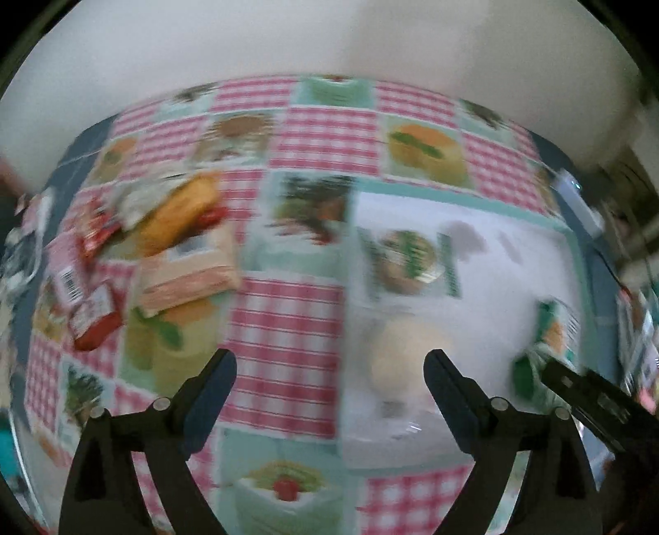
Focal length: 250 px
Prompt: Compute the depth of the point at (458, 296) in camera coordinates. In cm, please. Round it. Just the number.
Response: 20

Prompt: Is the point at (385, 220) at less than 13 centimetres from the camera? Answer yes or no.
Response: no

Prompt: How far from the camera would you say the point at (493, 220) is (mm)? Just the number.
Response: 227

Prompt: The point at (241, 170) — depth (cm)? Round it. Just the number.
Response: 25

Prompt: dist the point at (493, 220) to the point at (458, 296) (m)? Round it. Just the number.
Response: 0.11

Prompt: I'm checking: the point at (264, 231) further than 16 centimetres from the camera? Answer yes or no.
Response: yes

